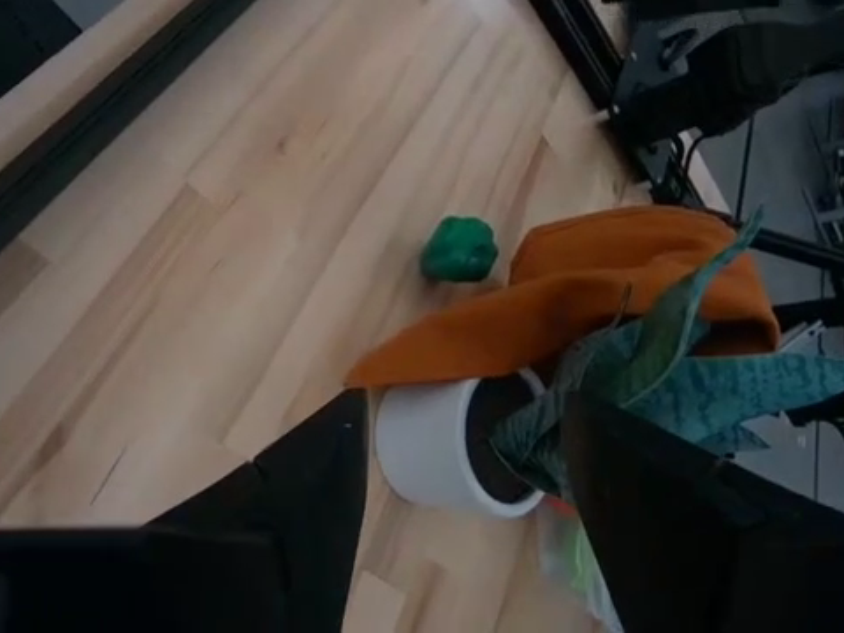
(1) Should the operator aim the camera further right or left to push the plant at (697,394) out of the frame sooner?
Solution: Left
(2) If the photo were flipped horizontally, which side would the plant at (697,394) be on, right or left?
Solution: Left
